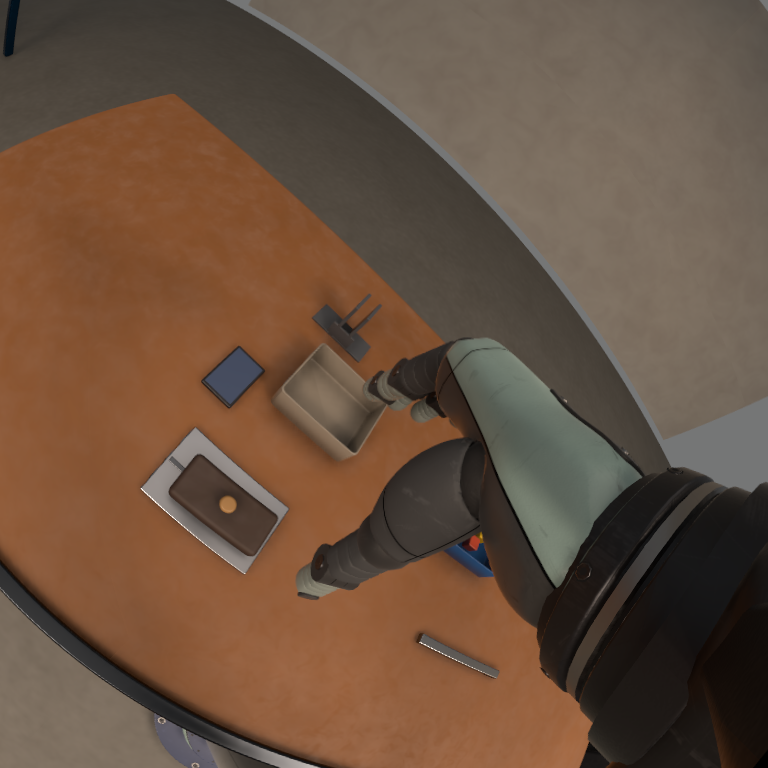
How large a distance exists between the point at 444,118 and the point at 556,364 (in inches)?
120.55

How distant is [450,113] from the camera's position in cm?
352.5

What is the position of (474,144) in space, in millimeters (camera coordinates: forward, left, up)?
(3675, -1048, 2773)

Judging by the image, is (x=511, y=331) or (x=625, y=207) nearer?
(x=511, y=331)

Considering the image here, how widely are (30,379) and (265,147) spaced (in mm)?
2338

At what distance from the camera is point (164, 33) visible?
1959mm

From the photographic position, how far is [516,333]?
115.09 inches

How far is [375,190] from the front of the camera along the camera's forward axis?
2.57 metres

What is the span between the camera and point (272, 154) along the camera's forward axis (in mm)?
2078

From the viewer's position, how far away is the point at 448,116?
11.678 ft

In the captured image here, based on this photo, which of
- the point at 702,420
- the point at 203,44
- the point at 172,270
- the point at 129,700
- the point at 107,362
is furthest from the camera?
the point at 702,420

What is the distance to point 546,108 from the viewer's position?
303.5cm

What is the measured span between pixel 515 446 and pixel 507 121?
457.0 centimetres

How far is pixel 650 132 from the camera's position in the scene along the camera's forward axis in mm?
2643

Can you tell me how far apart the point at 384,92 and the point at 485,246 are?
8.082ft

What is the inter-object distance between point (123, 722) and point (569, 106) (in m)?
5.43

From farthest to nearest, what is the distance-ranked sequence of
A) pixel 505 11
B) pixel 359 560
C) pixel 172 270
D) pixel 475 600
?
pixel 505 11, pixel 475 600, pixel 172 270, pixel 359 560

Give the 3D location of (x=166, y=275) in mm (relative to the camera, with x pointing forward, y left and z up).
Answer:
(530, 357, 178)

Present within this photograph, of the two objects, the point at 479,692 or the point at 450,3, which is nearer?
the point at 479,692

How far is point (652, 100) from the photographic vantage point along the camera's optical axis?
239.7 cm

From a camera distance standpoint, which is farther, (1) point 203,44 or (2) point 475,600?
(1) point 203,44

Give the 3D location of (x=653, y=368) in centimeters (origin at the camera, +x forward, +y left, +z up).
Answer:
(437.1, -379.4, 21.8)

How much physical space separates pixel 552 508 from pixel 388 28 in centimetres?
508.7
